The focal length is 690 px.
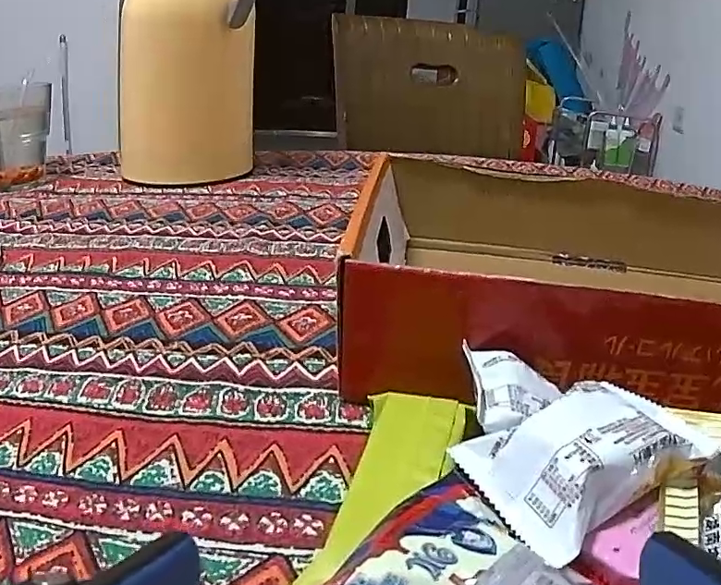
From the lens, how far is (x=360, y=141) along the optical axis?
1.280 m

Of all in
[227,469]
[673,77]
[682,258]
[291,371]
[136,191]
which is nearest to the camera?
[227,469]

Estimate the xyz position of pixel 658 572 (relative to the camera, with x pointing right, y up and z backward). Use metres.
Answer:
(0.059, -0.055, -0.120)

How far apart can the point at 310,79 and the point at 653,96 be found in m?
3.100

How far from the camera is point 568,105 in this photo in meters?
2.466

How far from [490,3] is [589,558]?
311.5 centimetres

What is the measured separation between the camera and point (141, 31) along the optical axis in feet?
2.007

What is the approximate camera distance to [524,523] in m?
0.209

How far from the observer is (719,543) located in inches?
7.20

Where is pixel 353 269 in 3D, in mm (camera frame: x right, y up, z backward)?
(-3, 10, -288)

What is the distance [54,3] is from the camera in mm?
2505

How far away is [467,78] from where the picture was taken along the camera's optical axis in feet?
4.261

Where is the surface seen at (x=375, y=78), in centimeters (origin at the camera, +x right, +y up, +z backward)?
(2.3, 40.3, -125.8)

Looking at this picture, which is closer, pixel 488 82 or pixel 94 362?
pixel 94 362

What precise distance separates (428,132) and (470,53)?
0.617 ft

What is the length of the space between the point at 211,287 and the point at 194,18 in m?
0.312

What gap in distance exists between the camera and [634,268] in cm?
50.1

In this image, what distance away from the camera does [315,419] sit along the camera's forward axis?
11.94 inches

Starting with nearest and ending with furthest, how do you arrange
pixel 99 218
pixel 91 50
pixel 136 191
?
pixel 99 218 → pixel 136 191 → pixel 91 50

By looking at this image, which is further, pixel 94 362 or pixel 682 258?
pixel 682 258

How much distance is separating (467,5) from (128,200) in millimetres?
2768

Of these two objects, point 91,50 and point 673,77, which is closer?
point 673,77

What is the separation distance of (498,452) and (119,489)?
5.72 inches
